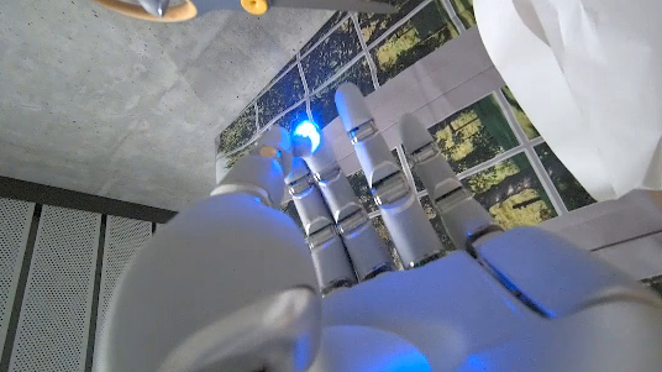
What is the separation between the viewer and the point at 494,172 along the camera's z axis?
18.29 inches

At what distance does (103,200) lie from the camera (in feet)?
4.172

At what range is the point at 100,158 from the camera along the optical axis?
1.112 m

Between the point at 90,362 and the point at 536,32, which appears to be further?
the point at 90,362

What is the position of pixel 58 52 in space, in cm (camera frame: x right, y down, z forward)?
(-72.0, -32.3, 79.6)

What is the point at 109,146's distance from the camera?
1077mm

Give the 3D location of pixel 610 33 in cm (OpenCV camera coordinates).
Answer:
(23.3, -11.6, 22.2)

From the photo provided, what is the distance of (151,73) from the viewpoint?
90.2cm

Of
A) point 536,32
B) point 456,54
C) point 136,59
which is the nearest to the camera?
point 536,32

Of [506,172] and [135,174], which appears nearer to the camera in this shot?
[506,172]

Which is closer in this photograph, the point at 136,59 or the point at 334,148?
the point at 334,148

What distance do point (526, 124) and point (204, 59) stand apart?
89.4cm

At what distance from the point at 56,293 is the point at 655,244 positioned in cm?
159.6

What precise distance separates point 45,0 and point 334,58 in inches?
26.75

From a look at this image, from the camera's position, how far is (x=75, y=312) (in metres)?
1.045

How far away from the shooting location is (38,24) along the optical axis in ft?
2.419

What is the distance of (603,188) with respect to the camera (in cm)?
29.6

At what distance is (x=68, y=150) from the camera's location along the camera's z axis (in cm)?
104.3

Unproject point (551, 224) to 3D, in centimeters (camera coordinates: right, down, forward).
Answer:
(33.6, 5.4, 39.7)

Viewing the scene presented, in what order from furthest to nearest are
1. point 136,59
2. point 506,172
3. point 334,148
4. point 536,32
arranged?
1. point 136,59
2. point 334,148
3. point 506,172
4. point 536,32

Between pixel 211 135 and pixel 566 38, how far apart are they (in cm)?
114.8

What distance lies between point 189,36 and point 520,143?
0.888 meters

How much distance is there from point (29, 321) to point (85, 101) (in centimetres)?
69.3
